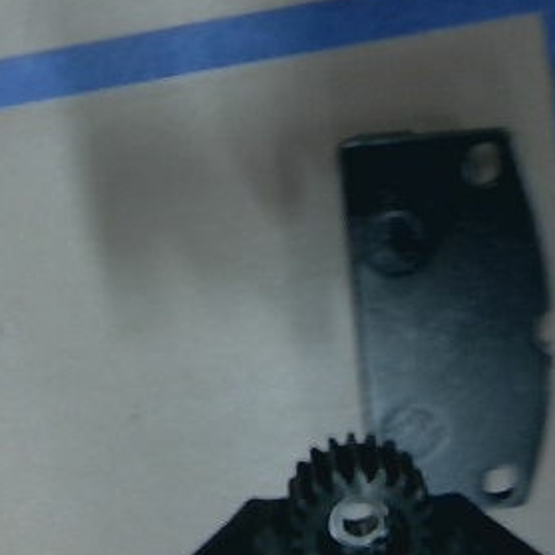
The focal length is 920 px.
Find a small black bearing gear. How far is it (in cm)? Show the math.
Location: (361, 500)
Opposite edges: (293, 522), (428, 511)
Apparent size = sqrt((428 - 293)**2 + (522 - 511)**2) = 135 px
Actual size ~ 2.1 cm
Depth = focal length * actual size / apparent size = 920 * 2.1 / 135 = 14.3 cm
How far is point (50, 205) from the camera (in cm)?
19.8
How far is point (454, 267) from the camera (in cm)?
19.1
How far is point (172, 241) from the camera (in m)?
0.200
